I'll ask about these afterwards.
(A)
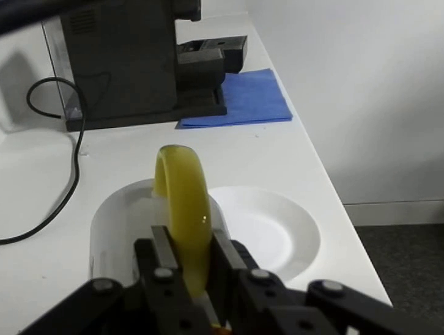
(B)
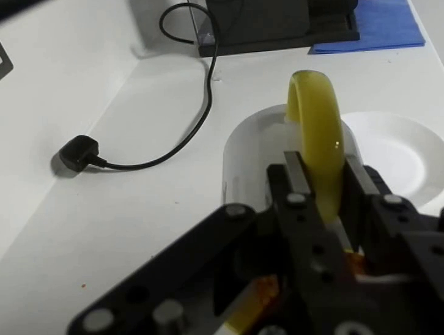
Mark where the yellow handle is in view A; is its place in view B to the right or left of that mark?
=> Right
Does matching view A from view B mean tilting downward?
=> No
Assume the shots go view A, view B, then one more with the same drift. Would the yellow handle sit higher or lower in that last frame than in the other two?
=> Higher
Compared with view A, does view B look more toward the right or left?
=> Left
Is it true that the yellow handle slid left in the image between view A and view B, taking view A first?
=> No
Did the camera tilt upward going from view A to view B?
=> No
